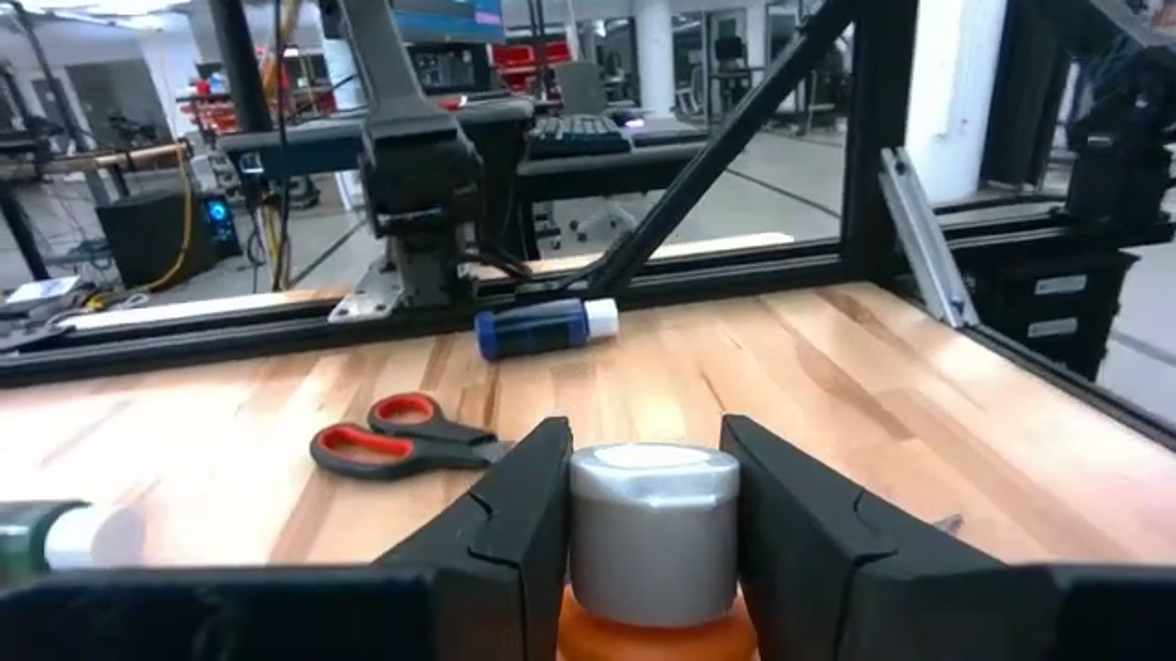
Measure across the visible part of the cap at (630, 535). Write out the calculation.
Actual size: about 2.4 cm
Endpoints: (570, 534), (736, 537)
Apparent size = sqrt((736 - 570)^2 + (537 - 534)^2) = 166 px
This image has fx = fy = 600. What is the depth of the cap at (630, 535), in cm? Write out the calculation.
Distance from the camera = focal length * actual size / apparent size = 600 * 2.4 / 166 = 8.7 cm
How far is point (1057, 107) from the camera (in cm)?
317.7
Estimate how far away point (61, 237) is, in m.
3.999
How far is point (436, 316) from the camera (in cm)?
46.6
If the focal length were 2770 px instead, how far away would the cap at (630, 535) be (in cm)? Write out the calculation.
Distance from the camera = focal length * actual size / apparent size = 2770 * 2.4 / 166 = 40.0 cm
